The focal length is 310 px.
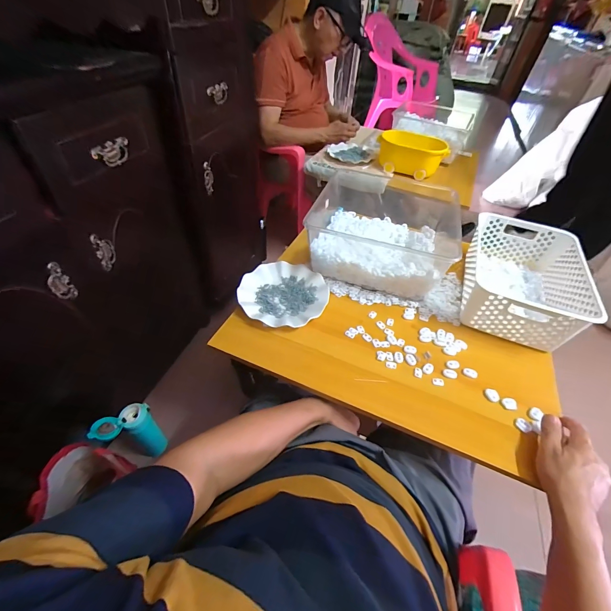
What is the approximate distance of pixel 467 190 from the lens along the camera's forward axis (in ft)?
3.668

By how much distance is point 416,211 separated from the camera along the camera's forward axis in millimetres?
1442

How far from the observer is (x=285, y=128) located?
1.216 metres

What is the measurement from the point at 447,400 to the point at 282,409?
0.277m

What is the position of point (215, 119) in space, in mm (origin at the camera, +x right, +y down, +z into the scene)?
(-243, -505, 828)

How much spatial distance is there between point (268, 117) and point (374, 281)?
103.2 centimetres

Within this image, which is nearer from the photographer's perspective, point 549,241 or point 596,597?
point 596,597

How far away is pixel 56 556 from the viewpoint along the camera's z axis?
0.185 metres

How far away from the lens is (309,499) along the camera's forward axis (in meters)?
0.332

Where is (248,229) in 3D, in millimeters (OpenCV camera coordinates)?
(-226, -303, 1215)

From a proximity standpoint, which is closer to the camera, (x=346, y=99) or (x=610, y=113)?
(x=610, y=113)

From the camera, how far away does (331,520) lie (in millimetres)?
314

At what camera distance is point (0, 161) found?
0.575 metres

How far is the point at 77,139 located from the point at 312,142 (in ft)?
2.946

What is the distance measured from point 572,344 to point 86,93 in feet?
6.130

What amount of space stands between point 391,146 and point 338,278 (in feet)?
2.304

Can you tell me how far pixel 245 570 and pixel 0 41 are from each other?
2.290ft

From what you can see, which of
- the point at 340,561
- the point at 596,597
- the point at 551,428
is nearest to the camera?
the point at 340,561

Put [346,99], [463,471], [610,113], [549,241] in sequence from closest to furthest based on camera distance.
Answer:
[463,471]
[549,241]
[610,113]
[346,99]

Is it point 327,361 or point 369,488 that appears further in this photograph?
point 327,361

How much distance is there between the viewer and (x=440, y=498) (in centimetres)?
47.4

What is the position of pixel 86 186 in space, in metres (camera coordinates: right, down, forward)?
(-0.427, -0.232, 0.596)

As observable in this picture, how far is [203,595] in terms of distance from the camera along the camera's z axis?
7.61 inches
